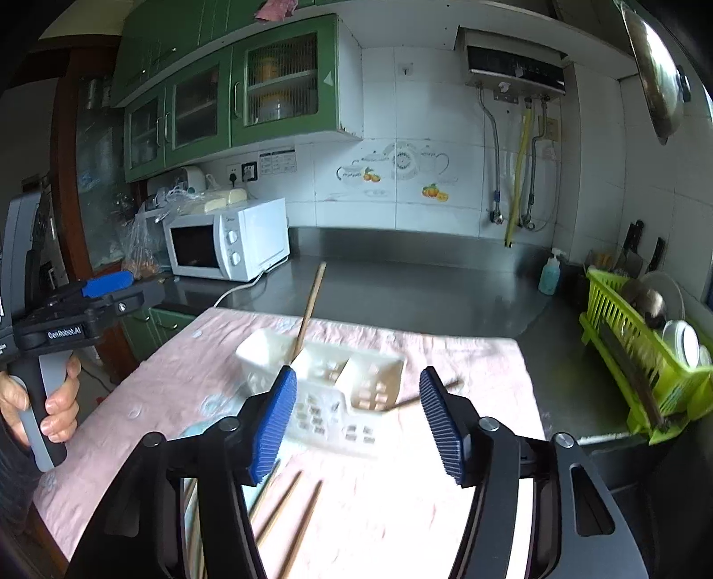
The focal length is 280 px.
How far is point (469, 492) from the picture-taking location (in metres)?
0.261

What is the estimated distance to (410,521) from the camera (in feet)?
0.778

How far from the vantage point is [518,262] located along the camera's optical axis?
3.095ft

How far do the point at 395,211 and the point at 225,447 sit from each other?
1.040m

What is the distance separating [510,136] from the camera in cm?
74.9

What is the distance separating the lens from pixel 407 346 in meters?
0.544

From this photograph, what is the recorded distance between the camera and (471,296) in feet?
2.547

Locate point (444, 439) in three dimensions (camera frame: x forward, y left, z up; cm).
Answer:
(8.5, -3.1, -4.8)

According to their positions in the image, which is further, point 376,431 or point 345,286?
point 345,286

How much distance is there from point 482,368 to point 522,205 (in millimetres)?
726

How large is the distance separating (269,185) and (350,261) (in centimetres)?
49.5

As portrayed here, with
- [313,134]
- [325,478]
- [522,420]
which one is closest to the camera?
[325,478]

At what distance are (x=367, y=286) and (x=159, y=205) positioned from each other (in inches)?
42.14

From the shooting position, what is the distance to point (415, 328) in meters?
0.632

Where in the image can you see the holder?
(325,383)

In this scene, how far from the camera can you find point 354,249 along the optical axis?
1.097m

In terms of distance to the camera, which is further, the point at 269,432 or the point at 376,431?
the point at 376,431

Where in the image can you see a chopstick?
(411, 401)

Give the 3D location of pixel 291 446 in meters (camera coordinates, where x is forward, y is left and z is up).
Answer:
(0.339, 0.089, -0.200)
